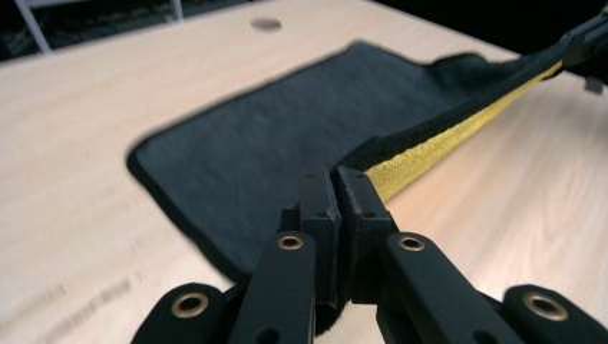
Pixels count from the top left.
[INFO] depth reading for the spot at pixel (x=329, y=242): 80 mm.
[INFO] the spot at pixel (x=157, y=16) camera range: 2246 mm.
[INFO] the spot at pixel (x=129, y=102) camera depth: 329 mm.
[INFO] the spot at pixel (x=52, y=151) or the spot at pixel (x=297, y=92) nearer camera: The spot at pixel (x=52, y=151).
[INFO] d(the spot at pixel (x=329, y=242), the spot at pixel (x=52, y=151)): 300 mm.
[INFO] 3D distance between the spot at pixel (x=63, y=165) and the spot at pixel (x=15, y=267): 93 mm.
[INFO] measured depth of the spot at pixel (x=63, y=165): 261 mm.
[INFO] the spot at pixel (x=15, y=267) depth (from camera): 199 mm.
